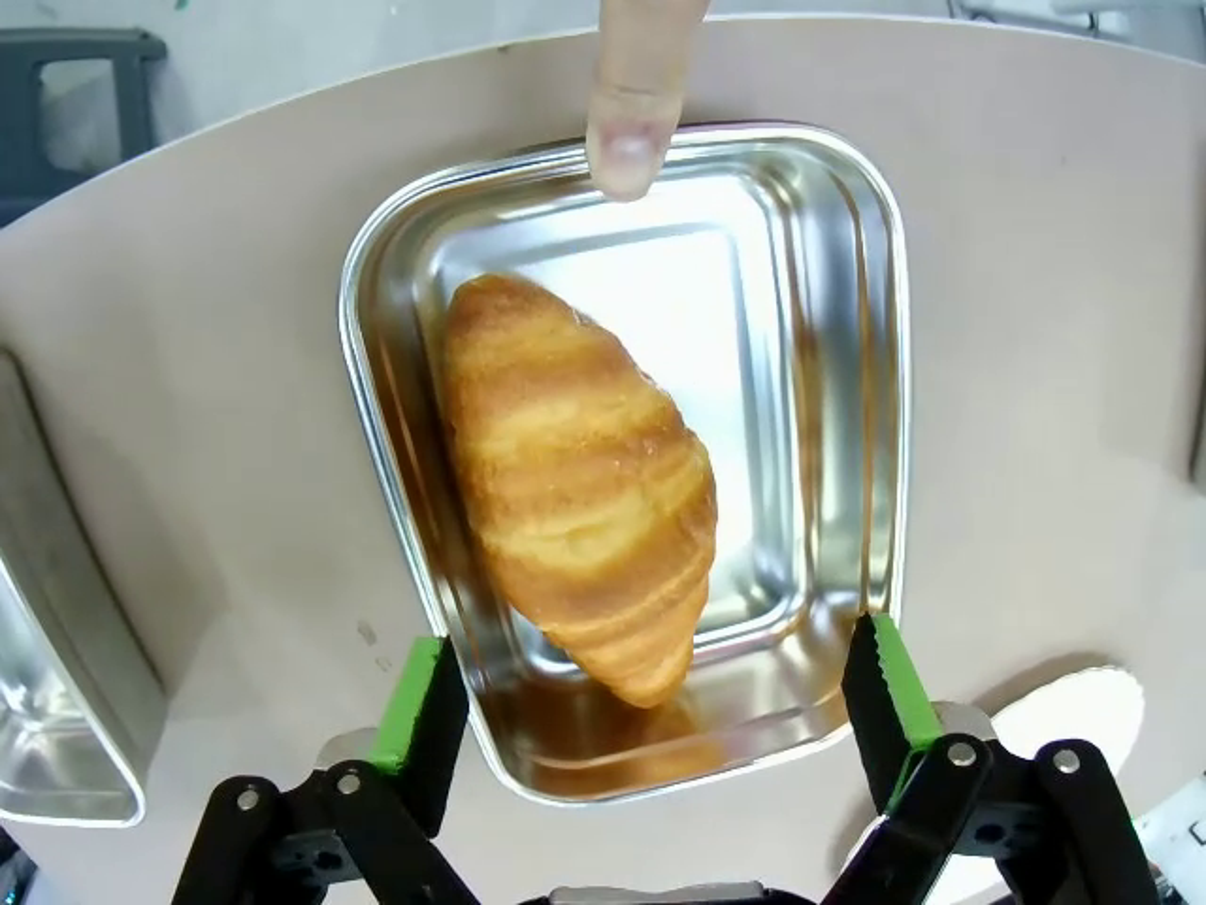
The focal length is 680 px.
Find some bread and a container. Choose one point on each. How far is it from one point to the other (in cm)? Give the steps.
Bread: pixel (575, 481), depth ≈ 16.7 cm
Container: pixel (858, 340), depth ≈ 16.7 cm
Gap across the image ≈ 8.1 cm
Depth gap = 16.7 - 16.7 = 0.0 cm
Straight-line distance = √(gap across the image² + depth gap²) = √(8.1² + 0.0²) = 8.1 cm
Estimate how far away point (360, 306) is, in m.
0.137
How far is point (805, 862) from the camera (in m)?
0.326
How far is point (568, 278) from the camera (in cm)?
18.8
